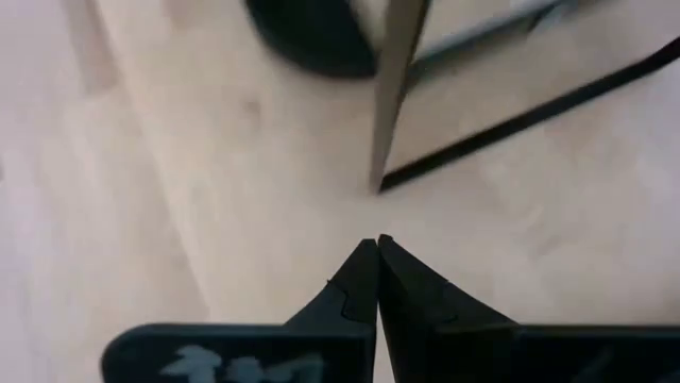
Prompt: Guess how far the spot at pixel [323, 257] is from the lens. Answer in mm. Roughly is fine. Number only.
Response: 209

Prompt: From the camera, how far is the spot at pixel [103, 221]? Answer in mm. Roughly is fine. Number only.
Response: 215

Prompt: Check if the spot at pixel [338, 346] is closer to camera than the spot at pixel [163, 303].
Response: Yes

Prompt: depth of the spot at pixel [183, 39]
Answer in mm. Roughly is fine. Number only.
Response: 236

Prompt: what depth is the spot at pixel [35, 345] at
Answer in mm. Roughly is fine. Number only.
Response: 204

Prompt: the depth at the spot at pixel [241, 66]? Answer in mm. Roughly is fine. Number only.
Response: 231

Prompt: Work out how far the spot at pixel [103, 221] is from the spot at pixel [338, 346]. Answer in mm. Roughly is fine. Number only.
Response: 235

